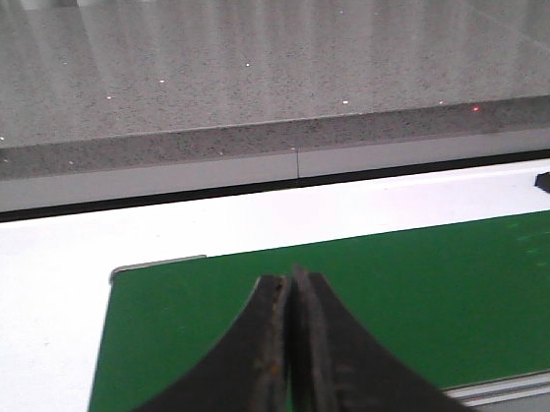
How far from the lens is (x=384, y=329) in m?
0.336

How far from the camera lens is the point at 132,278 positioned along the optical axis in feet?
1.292

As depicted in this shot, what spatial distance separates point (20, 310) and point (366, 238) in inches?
13.08

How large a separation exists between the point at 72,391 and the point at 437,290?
0.297m

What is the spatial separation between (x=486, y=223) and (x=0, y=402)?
0.423 m

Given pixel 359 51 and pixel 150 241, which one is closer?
pixel 150 241

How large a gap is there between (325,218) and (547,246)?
0.231 meters

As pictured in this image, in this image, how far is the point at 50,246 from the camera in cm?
54.6

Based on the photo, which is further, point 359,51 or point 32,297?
point 359,51

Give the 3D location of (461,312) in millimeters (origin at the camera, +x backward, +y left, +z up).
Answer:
(-343, -133, -75)

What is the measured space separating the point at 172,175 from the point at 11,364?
0.844ft

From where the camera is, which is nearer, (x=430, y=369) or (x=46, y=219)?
(x=430, y=369)

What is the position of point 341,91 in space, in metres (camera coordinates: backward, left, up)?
(-0.599, -0.084, 0.143)

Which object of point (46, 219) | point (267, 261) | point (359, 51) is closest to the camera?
point (267, 261)

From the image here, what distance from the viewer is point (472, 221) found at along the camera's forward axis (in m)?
0.420

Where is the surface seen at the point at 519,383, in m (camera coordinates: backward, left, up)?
(-0.299, -0.151, -0.110)

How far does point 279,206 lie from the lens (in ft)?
1.885

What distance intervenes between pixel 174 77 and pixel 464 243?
0.455m

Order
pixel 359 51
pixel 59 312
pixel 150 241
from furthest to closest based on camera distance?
pixel 359 51, pixel 150 241, pixel 59 312

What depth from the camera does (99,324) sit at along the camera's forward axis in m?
0.447

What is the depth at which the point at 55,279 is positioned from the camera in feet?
1.646

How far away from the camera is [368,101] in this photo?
22.58 inches

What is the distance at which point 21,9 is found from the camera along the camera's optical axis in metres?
1.031
